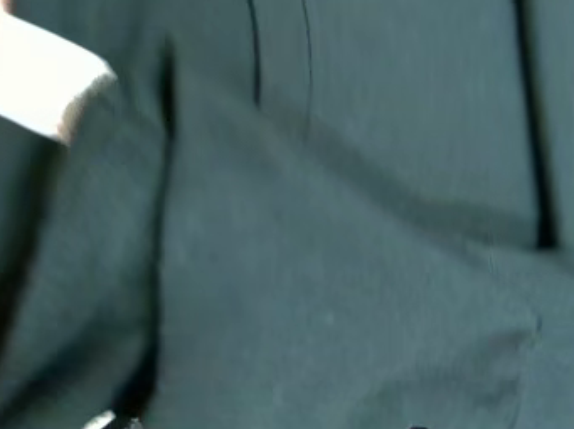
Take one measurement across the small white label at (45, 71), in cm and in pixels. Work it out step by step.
Real span ≈ 2.9 cm
Edges: (22, 124), (61, 38)
Span in pixels = √((61 − 22)² + (124 − 38)²) = 94 px
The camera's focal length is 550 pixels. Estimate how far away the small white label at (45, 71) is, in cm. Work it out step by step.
Depth = focal length × real span / span in pixels = 550 × 2.9 / 94 = 17.0 cm
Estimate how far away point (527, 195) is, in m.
0.254
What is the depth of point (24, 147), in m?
0.168
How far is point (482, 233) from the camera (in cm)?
24.6
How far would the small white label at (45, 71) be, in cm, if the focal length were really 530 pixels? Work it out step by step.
Depth = focal length × real span / span in pixels = 530 × 2.9 / 94 = 16.4 cm
